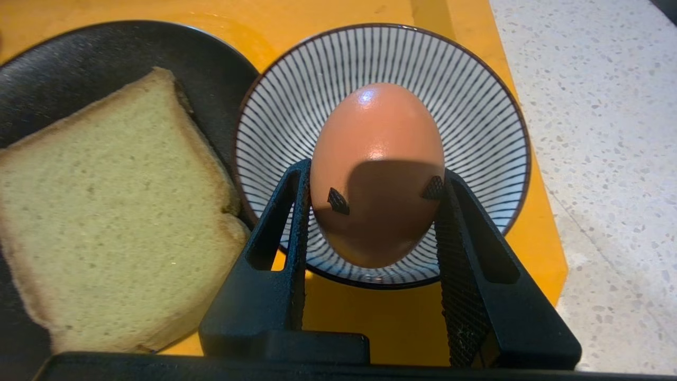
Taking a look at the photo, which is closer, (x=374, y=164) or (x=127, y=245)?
(x=374, y=164)

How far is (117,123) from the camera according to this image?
0.600 feet

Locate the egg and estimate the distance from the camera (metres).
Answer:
[376, 169], 0.095 metres

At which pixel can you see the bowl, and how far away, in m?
[475, 106], 0.154 m

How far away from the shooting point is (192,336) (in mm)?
158

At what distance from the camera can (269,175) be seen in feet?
0.487

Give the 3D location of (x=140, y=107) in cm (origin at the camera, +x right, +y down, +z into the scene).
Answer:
(-10.9, -4.6, 18.6)

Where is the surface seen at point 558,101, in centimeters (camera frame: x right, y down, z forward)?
(13.8, -5.7, 21.3)

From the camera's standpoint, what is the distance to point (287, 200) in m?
0.110

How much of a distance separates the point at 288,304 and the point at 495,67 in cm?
17.3

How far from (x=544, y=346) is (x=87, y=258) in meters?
0.181

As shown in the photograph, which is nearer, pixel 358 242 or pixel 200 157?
pixel 358 242

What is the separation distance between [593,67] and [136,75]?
0.949 feet

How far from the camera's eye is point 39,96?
0.202 m

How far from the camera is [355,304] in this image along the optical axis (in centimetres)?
17.1

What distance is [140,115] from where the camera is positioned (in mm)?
184

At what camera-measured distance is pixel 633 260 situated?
0.178 m

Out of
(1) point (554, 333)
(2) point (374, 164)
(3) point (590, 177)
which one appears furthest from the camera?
(3) point (590, 177)

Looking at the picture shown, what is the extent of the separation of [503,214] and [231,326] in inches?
4.16
